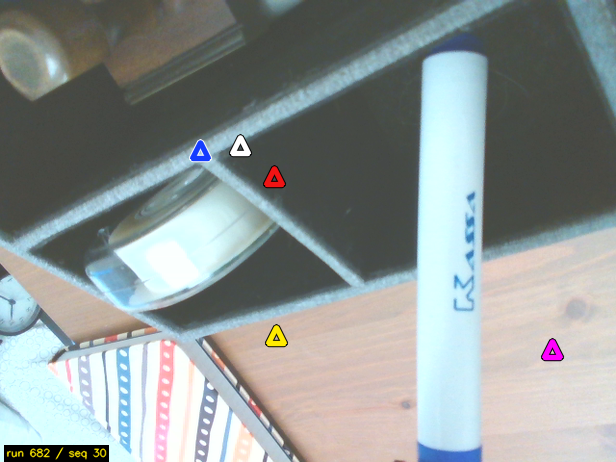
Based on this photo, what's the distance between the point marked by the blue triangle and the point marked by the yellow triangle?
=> 20.5 cm
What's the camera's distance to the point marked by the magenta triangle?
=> 27.5 cm
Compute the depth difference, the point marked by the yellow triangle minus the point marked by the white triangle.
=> 18.8 cm
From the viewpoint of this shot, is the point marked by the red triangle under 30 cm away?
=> yes
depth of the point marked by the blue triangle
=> 14.3 cm
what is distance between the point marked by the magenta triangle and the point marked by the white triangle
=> 20.1 cm
